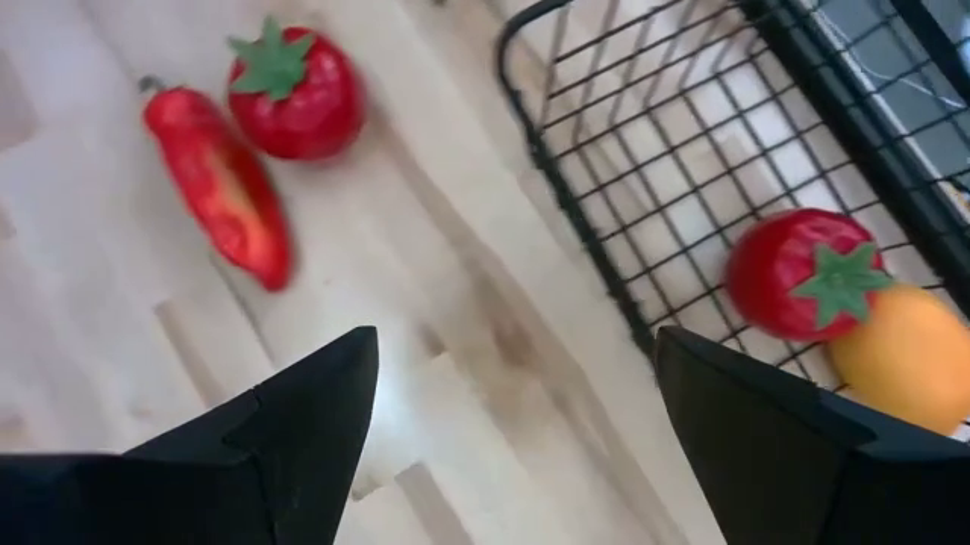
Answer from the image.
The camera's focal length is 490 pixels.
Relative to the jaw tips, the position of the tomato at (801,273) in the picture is higher.
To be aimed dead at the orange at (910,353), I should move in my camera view down.
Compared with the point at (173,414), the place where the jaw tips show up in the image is higher.
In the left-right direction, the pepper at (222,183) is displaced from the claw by 5.8 in to the left.
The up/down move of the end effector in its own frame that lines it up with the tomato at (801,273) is 1.1 in down.
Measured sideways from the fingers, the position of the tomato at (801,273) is 5.5 in to the right.
